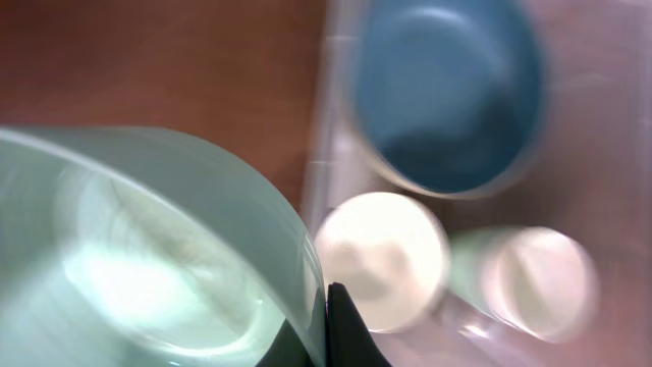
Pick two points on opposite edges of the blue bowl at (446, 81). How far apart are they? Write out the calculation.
True span ~ 18.0 cm
Edges: (352, 98), (543, 98)
Apparent span = 543 - 352 = 191 px
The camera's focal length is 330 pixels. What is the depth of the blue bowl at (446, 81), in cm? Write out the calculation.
Depth = focal length * true span / apparent span = 330 * 18.0 / 191 = 31.1 cm
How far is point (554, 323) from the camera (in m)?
0.244
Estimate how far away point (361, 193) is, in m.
0.345
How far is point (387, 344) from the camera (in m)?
0.341
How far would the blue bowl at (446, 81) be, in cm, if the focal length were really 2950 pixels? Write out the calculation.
Depth = focal length * true span / apparent span = 2950 * 18.0 / 191 = 278.0 cm
